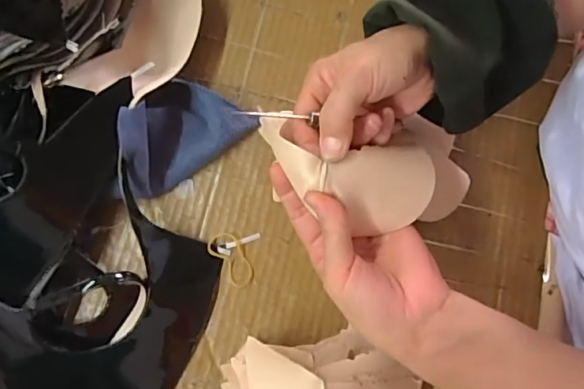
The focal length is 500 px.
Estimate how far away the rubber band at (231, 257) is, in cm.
40.8
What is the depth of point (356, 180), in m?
0.317
